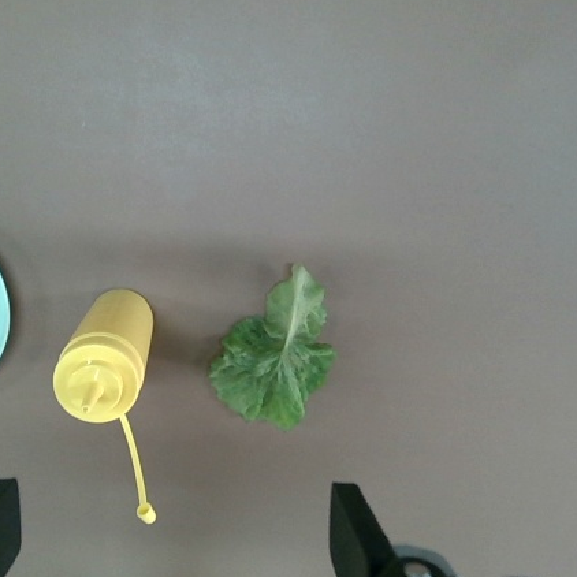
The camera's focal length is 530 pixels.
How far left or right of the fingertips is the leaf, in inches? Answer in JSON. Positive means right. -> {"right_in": 2.8}
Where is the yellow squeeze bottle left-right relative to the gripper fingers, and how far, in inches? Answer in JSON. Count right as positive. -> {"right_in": -2.6}
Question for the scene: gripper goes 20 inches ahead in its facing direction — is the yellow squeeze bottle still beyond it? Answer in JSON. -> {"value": false}
